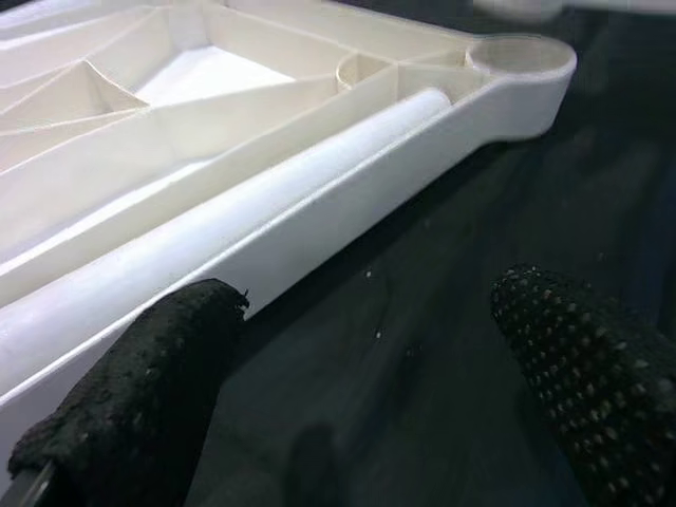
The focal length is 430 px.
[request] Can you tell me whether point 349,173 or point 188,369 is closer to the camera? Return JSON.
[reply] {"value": "point 188,369"}
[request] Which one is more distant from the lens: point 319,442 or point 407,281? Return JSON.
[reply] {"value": "point 407,281"}
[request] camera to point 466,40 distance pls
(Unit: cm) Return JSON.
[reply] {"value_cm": 21.9}
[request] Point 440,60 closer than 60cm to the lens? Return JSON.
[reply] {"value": true}
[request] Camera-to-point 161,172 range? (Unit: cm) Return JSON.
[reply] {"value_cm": 21.4}
